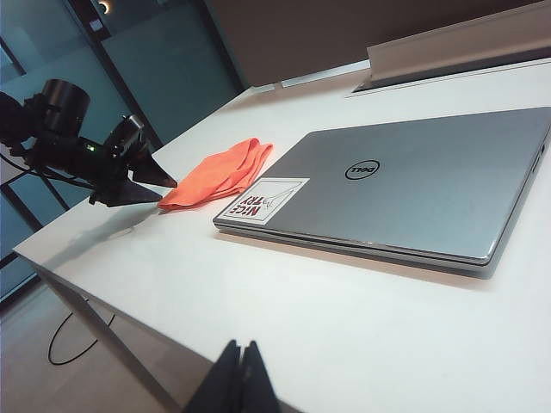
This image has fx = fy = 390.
Of the rag at 219,174 and the spot at 365,289, the one in front from the camera's view is the spot at 365,289.
The front-to-back separation from the spot at 58,228 back to the spot at 179,60 is 106.8 inches.
The camera sees the spot at 368,207 at a depth of 14.6 inches.
The camera is separated from the spot at 170,96 by 136.2 inches.
From the lens, the spot at 34,265 is about 28.0 inches away.
The estimated depth of the spot at 196,21 from the camera is 142.8 inches.
